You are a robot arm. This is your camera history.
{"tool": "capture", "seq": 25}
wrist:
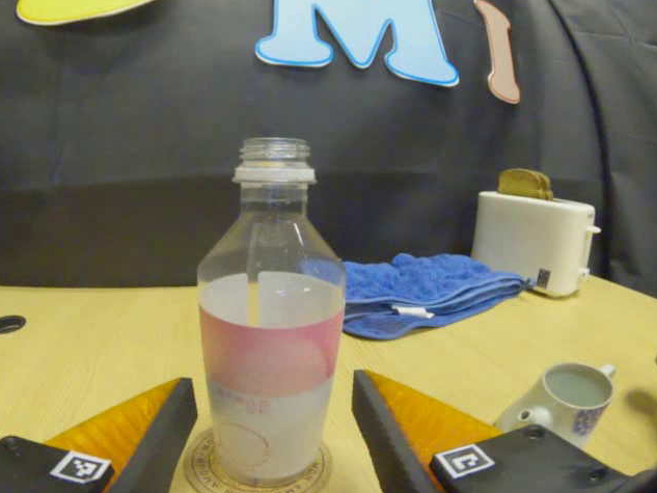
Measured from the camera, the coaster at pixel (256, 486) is 5.3 inches away.
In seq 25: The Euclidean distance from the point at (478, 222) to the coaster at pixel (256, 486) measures 22.8 inches.
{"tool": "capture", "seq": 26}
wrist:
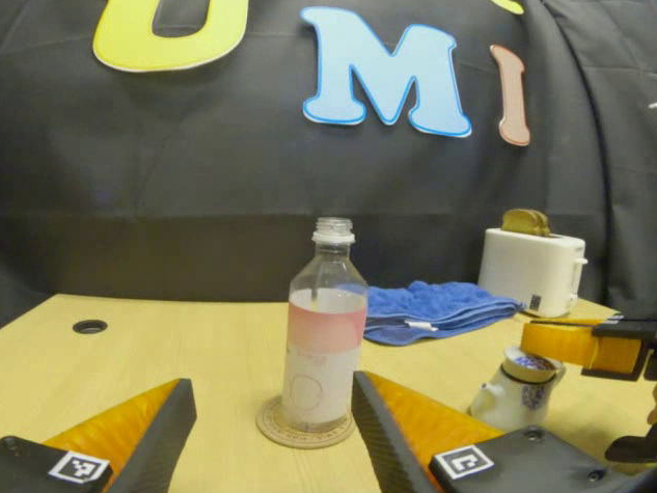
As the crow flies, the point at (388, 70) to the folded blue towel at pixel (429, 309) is 19.6 inches.
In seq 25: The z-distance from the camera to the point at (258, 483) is 5.3 inches.
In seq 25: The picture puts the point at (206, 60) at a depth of 13.6 inches.
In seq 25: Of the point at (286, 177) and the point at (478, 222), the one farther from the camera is the point at (478, 222).
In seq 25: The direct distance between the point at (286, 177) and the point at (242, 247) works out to 1.2 inches.
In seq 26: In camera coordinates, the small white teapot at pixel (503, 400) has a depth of 9.3 inches.
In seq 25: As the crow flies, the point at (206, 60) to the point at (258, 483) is 19.2 inches.
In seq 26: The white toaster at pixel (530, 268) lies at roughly 22.6 inches from the camera.
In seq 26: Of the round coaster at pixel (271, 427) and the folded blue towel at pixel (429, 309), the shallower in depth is the round coaster.
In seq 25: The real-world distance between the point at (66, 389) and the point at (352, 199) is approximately 17.0 inches.
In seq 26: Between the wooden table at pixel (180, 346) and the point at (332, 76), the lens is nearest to the wooden table at pixel (180, 346).
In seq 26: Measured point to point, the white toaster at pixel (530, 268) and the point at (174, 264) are 26.4 inches apart.
